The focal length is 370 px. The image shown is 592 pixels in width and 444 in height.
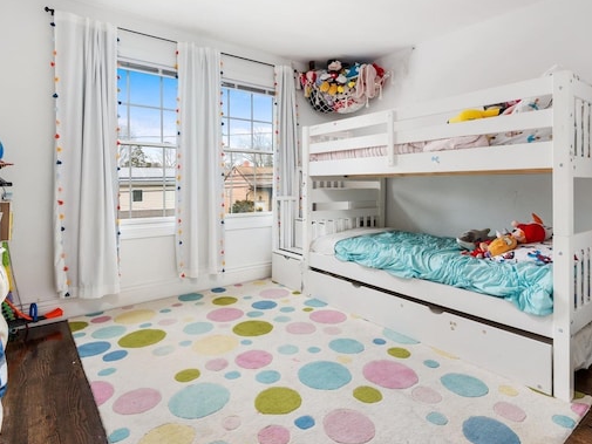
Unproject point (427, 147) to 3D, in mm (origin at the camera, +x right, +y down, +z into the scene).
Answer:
(832, -475, 2305)

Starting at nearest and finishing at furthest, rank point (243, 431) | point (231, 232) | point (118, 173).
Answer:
point (243, 431), point (118, 173), point (231, 232)

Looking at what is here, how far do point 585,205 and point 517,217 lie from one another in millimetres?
431

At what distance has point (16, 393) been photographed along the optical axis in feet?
5.90

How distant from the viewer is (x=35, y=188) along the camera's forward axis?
2.64 meters

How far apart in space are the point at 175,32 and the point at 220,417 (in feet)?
9.91

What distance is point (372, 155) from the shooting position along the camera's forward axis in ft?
8.89

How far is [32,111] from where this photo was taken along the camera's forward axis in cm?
261

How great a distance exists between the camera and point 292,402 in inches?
66.4

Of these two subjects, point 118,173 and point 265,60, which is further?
point 265,60

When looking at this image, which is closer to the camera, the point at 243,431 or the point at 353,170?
the point at 243,431

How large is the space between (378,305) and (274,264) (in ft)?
4.63

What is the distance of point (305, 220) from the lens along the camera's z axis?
324cm

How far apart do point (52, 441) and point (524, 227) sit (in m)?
2.69

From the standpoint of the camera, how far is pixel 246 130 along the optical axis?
373cm

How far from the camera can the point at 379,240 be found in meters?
2.82

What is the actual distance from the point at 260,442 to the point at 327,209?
234cm

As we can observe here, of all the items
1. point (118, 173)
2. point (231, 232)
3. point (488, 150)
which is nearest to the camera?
point (488, 150)

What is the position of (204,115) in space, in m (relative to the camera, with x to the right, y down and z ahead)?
(-0.81, -0.95, 3.26)

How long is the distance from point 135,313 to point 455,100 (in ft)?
8.90

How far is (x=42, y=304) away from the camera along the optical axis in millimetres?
2711

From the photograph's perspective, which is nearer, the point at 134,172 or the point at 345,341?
the point at 345,341

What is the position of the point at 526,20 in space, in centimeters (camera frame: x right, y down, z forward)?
(173, -151, 270)
